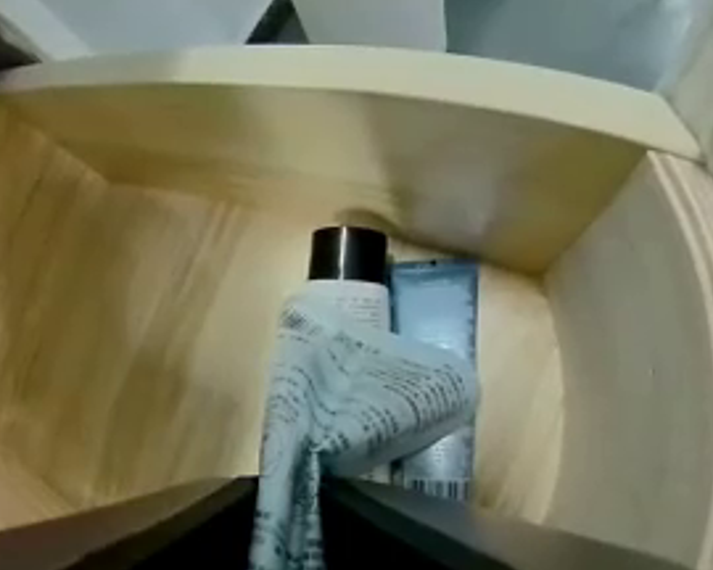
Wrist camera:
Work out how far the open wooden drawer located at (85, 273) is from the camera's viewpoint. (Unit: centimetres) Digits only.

20.5

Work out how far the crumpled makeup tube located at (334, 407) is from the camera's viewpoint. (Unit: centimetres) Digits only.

11.8

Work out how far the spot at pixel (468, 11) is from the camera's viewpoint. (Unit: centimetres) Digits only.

85.8

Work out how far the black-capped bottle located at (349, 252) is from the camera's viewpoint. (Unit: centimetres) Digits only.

14.1

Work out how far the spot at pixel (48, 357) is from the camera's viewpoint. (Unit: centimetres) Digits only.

19.6

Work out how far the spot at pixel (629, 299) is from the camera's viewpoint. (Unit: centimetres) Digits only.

9.5

